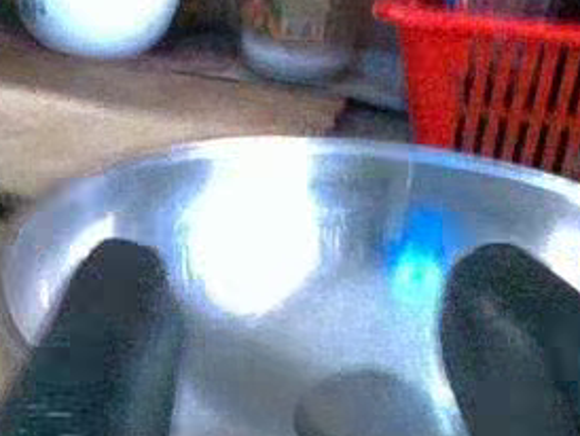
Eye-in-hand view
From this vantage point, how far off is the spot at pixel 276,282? 0.204m
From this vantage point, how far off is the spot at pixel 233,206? 0.204m
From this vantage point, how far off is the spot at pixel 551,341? 0.078m
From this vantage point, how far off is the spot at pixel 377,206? 0.211m
